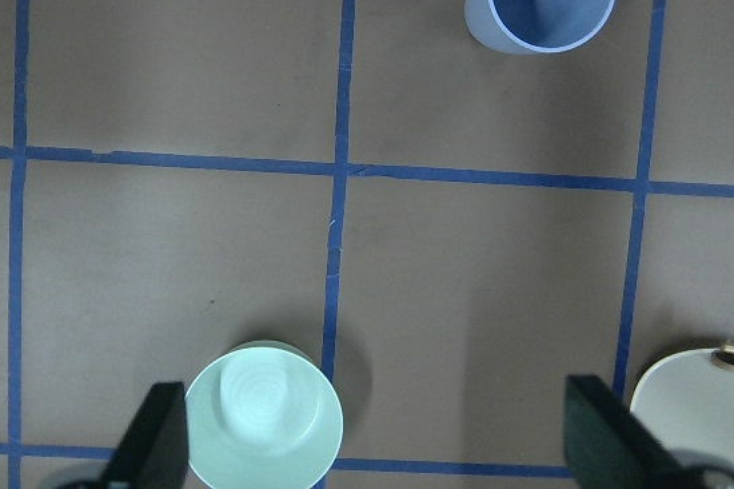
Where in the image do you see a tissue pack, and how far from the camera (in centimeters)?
Not in the image.

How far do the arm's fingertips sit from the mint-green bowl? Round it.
Approx. 36 centimetres.

